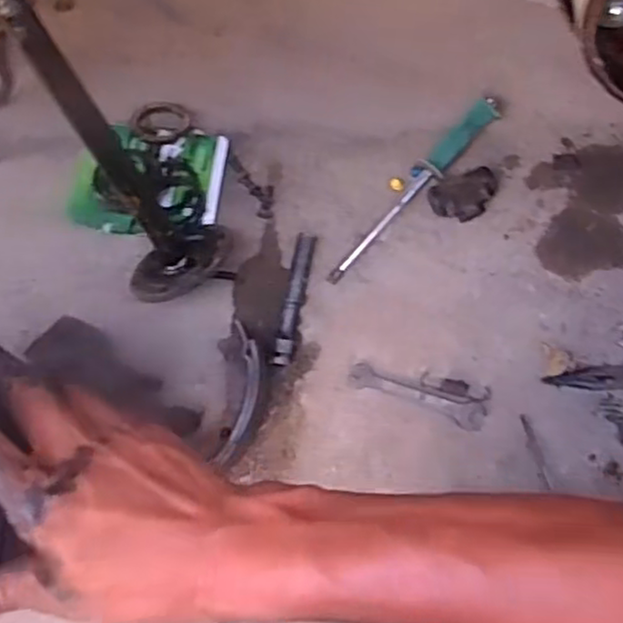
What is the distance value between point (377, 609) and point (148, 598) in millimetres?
105

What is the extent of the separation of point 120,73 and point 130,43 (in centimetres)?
4.1

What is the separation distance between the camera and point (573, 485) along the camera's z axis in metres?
0.624

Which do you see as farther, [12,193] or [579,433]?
[12,193]

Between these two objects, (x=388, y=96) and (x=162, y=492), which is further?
(x=388, y=96)

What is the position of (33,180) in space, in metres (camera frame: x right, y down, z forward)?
(-0.291, -0.146, 0.754)

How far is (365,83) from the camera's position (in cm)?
71.5

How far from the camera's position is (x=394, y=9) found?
2.289 feet

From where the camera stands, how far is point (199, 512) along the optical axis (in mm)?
352

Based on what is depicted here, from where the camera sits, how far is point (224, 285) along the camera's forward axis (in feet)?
2.315

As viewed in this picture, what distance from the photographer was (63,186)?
0.746 metres

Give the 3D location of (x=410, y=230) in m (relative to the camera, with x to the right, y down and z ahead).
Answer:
(0.105, -0.086, 0.688)

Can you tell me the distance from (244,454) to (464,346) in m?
0.230

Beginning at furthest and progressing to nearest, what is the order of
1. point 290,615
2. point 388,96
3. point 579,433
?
1. point 388,96
2. point 579,433
3. point 290,615

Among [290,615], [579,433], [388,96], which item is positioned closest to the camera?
[290,615]

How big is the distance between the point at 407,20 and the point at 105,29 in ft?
1.170

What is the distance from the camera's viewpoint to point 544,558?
11.34 inches

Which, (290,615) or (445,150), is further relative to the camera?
(445,150)

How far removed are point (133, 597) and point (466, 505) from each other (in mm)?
154

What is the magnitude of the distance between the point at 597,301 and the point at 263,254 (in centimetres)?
34.3

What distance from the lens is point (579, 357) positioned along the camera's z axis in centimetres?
64.6

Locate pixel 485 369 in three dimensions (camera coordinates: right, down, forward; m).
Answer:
(0.170, 0.053, 0.651)

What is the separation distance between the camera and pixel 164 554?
34.3 centimetres
